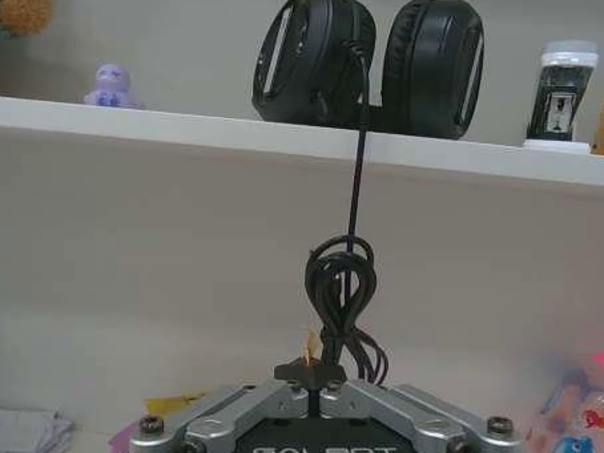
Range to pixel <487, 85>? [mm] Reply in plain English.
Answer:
Pixel <487, 85> is at a depth of 549 mm.
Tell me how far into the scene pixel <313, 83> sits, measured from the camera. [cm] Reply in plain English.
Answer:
Measured from the camera, pixel <313, 83> is 33.6 cm away.
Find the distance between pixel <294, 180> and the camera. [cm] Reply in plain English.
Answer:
Along the camera's viewing axis, pixel <294, 180> is 55.4 cm out.
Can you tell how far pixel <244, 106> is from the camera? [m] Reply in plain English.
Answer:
Pixel <244, 106> has a depth from the camera of 0.555 m.
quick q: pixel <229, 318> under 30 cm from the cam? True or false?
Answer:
False.
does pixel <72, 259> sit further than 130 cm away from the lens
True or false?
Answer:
False.
